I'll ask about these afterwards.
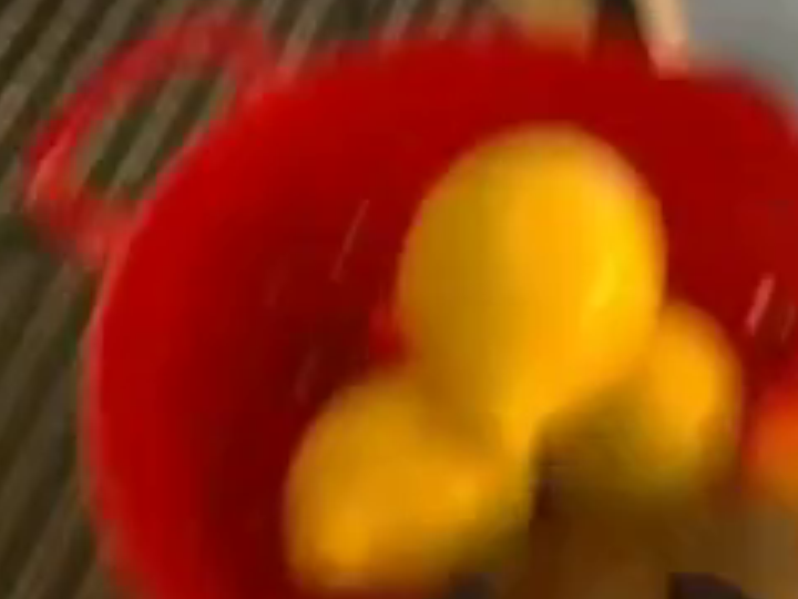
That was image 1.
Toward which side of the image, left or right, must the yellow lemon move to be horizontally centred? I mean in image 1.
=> left
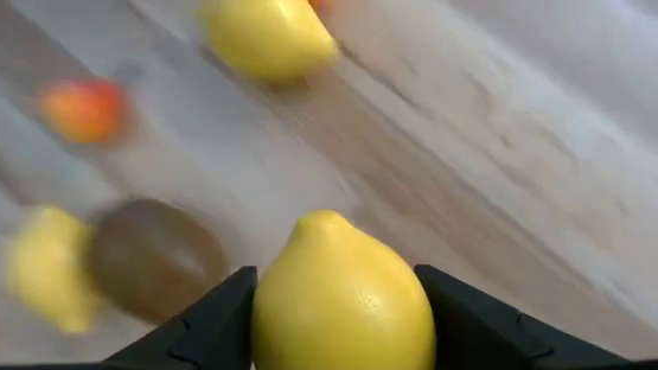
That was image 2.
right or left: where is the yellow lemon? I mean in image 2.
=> left
